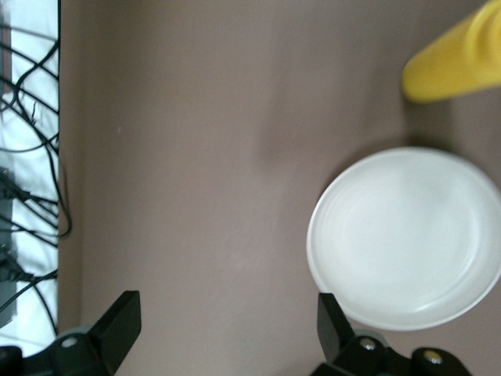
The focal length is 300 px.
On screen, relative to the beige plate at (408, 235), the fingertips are lower.
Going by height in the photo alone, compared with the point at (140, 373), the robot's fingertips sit higher.
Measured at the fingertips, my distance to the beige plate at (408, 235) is 0.251 m.
